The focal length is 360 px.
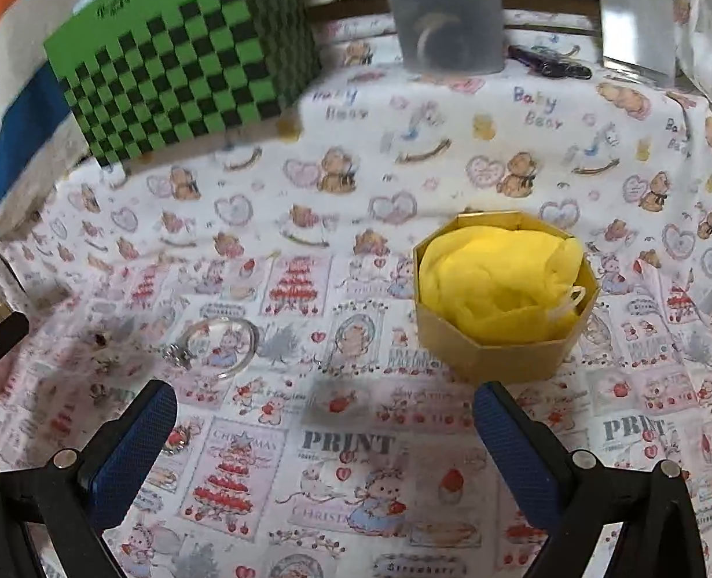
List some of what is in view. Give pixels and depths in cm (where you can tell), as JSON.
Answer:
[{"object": "bangle", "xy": [221, 345]}, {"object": "green checkered box", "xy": [187, 58], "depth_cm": 16.6}, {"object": "tabletop", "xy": [326, 498], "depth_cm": 16.5}, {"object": "yellow-lined gold box", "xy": [502, 295], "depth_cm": 22.9}]

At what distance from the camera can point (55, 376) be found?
0.832 ft

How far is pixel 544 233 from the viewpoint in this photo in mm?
230

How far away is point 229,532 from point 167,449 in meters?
0.075

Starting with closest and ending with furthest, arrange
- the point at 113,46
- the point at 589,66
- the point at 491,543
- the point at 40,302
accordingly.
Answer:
the point at 491,543 → the point at 113,46 → the point at 589,66 → the point at 40,302

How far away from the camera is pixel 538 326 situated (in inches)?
6.80

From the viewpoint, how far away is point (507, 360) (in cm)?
18.0

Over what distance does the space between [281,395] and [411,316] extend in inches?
4.14

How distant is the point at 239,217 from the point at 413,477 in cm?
23.9

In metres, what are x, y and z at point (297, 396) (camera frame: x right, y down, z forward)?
(-0.037, 0.069, 0.217)

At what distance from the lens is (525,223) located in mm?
244

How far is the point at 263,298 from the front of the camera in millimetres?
285

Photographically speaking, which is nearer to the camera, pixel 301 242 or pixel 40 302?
pixel 301 242

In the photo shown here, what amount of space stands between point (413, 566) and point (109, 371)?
275 mm

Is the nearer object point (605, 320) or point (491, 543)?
point (491, 543)

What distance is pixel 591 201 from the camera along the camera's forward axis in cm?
22.6

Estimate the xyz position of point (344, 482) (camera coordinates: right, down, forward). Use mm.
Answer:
(-4, 103, 170)

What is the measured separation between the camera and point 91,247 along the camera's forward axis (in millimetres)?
343
